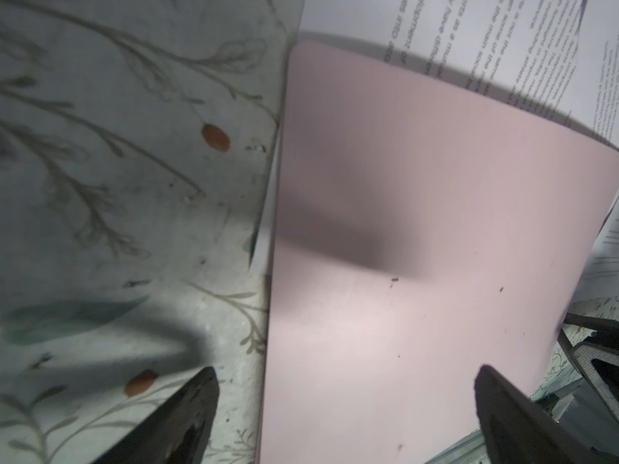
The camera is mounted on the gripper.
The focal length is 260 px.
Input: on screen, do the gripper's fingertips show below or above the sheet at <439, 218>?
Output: below
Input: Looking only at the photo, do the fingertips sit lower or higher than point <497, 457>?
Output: higher
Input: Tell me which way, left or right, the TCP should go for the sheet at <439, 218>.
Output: right
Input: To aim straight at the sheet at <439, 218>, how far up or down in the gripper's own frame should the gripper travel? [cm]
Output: 3.7 centimetres up
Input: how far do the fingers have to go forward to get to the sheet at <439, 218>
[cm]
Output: 5.3 centimetres
